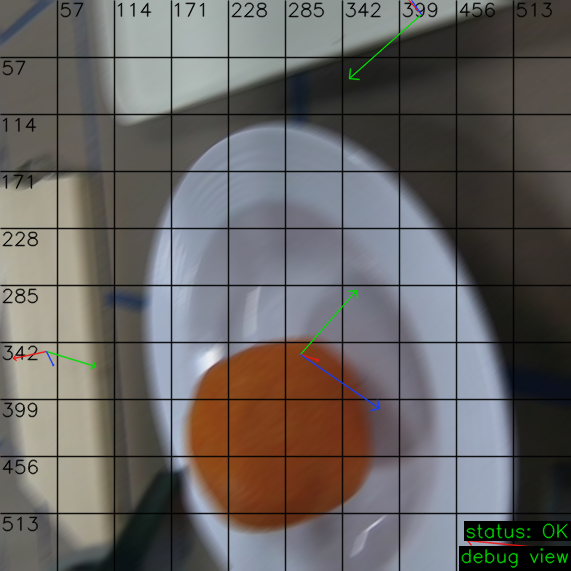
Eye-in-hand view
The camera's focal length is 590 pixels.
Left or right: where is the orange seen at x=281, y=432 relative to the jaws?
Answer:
left
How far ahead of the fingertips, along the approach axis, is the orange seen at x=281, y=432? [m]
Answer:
0.045
